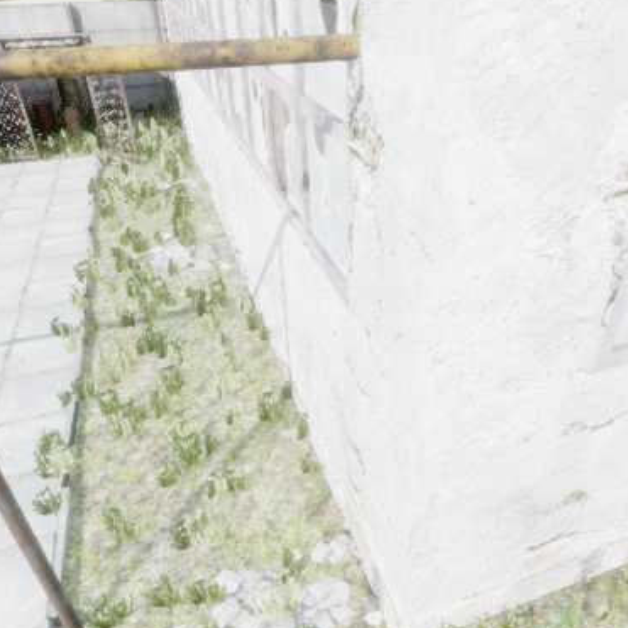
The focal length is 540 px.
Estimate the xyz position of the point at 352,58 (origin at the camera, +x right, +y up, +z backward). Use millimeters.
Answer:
(223, 1395, -2992)

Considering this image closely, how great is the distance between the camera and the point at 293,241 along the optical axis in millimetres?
5465

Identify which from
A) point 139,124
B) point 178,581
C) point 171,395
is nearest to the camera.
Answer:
point 178,581

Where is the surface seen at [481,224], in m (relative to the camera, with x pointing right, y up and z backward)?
(0.79, 0.42, -2.50)

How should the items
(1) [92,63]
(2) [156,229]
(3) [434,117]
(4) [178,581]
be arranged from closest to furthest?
(3) [434,117] → (1) [92,63] → (4) [178,581] → (2) [156,229]

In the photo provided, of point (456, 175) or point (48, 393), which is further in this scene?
point (48, 393)

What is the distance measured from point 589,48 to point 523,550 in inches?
147

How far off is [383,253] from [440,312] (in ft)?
2.03

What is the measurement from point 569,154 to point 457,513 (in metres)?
2.48

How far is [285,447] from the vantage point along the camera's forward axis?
6.57 metres

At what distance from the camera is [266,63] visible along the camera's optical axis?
2.89 metres

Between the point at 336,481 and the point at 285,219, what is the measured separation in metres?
2.80

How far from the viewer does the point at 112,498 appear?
6061 mm

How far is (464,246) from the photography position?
8.31 feet

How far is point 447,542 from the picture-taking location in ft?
12.7

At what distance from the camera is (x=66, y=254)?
11299 millimetres

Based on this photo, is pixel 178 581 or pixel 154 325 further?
pixel 154 325

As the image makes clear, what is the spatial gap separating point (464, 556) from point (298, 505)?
2250 mm

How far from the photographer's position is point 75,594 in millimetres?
5140

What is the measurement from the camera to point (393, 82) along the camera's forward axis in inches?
103

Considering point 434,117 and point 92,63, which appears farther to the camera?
point 92,63

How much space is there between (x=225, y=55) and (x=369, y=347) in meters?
1.98

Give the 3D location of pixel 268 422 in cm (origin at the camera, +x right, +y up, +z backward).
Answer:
(-56, -140, -695)
